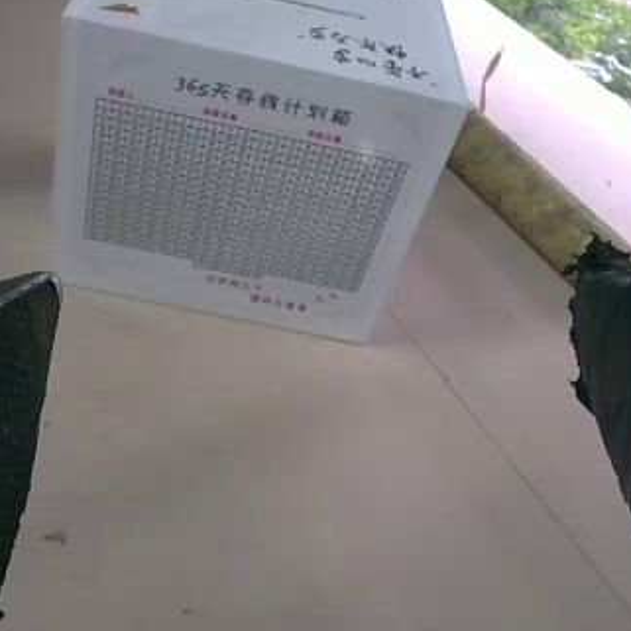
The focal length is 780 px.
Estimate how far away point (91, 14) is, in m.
0.294
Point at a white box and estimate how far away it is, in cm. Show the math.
Pixel: (270, 101)
Edge pixels: (66, 94), (439, 170)
Apparent size = √((439 − 66)² + (170 − 94)²) = 381 px
Actual size ≈ 15.1 cm
Distance = focal length × actual size ÷ apparent size = 780 × 15.1 ÷ 381 = 30.9 cm
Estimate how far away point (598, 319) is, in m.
0.092
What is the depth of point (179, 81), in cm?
29.7
